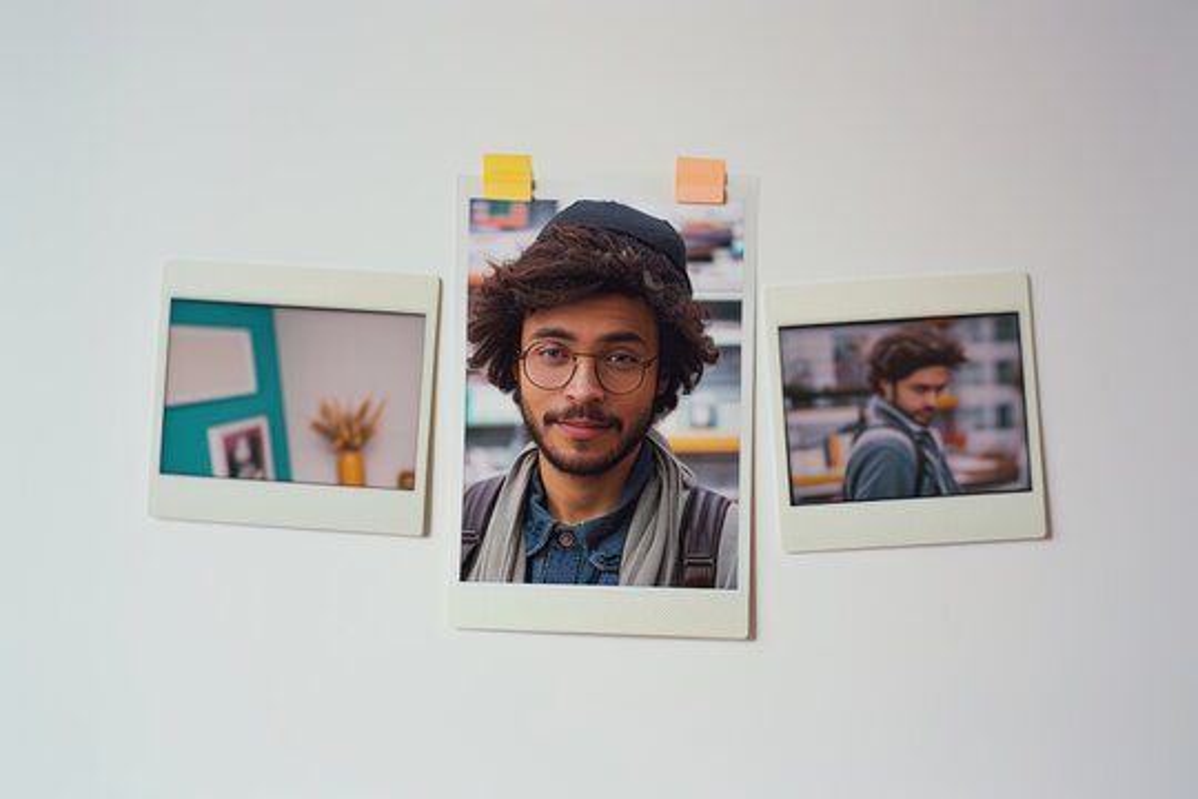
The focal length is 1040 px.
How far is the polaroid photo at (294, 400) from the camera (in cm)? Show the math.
Opposite edges: (155, 400), (435, 400)
Real size ≈ 9.2 cm
Size in the image = 435 − 155 = 280 px
Distance = focal length × real size / size in the image = 1040 × 9.2 / 280 = 34.2 cm
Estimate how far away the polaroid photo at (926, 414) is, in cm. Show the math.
Opposite edges: (773, 412), (1041, 412)
Real size ≈ 8.8 cm
Size in the image = 1041 − 773 = 268 px
Distance = focal length × real size / size in the image = 1040 × 8.8 / 268 = 34.1 cm
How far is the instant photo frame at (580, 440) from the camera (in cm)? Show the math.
Opposite edges: (618, 177), (609, 635)
Real size ≈ 15.0 cm
Size in the image = √((618 − 609)² + (635 − 177)²) = 458 px
Distance = focal length × real size / size in the image = 1040 × 15.0 / 458 = 34.1 cm
